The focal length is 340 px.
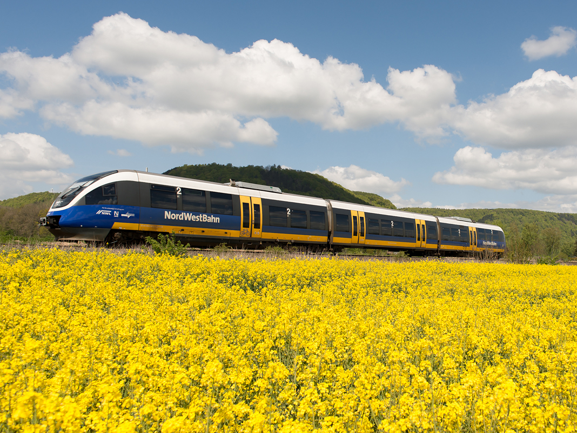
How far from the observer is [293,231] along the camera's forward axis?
16.0 m

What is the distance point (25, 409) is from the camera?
164cm

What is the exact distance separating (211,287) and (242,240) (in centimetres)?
837

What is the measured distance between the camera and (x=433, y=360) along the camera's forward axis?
12.7 feet

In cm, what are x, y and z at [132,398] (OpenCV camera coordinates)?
(-114, 132, 244)

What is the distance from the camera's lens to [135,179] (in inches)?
462

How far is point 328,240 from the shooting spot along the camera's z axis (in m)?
17.7

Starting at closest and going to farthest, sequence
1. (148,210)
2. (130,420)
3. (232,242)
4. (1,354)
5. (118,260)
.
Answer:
(130,420), (1,354), (118,260), (148,210), (232,242)

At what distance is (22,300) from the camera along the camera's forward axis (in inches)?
187

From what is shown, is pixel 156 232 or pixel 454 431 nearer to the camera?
pixel 454 431

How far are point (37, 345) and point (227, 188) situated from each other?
11.6m

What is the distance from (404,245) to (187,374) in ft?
66.9

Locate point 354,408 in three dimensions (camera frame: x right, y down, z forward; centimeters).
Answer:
(49, 143, 253)

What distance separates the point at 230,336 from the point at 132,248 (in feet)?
27.3

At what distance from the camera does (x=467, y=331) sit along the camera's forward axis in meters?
4.56

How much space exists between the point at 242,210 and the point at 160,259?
5.88 metres

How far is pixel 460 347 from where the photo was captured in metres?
3.92

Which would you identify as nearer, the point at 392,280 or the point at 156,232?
the point at 392,280

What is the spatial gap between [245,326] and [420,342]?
6.52 ft

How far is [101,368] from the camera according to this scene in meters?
2.60

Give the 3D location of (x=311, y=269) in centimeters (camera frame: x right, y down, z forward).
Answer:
(64, 149, 947)

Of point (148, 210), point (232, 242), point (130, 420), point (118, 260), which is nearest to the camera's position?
point (130, 420)

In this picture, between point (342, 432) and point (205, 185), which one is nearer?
point (342, 432)
